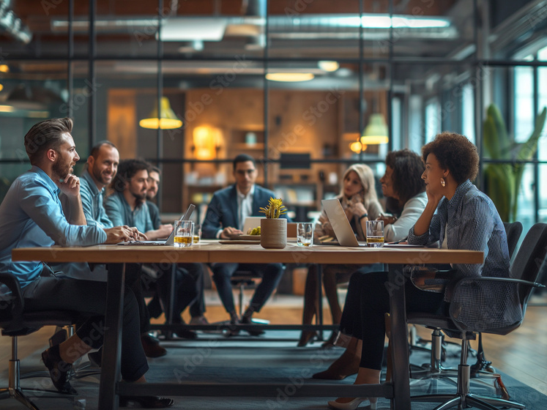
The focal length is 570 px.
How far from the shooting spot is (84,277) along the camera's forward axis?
9.38 feet

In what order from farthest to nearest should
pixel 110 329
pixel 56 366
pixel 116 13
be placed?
pixel 116 13 → pixel 56 366 → pixel 110 329

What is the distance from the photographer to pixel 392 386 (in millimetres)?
2036

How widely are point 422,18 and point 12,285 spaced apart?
263 inches

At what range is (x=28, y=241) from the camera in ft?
7.25

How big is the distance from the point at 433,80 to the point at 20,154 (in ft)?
22.4

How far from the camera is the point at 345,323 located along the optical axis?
271 cm

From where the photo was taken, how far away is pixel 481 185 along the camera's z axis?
5.52 meters

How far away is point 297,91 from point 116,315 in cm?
867

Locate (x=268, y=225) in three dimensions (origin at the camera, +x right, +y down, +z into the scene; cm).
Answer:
(-2, 7, 201)

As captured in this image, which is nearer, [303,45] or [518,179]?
[518,179]

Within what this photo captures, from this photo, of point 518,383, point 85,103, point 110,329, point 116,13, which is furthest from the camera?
point 85,103

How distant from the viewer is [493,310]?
2.19 metres

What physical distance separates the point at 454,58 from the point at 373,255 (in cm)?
787

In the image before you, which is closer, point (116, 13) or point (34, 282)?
point (34, 282)

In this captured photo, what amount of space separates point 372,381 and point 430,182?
2.85ft

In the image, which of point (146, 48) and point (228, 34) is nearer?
point (228, 34)

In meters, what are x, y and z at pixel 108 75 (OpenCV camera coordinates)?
(-2.88, -2.24, 9.75)

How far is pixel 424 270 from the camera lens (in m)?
2.29

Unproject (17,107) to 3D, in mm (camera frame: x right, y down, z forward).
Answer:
(-3597, -1366, 7848)

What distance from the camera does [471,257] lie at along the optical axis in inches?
72.4

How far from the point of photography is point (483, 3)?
7.54 meters

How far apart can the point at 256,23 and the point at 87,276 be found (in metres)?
5.09
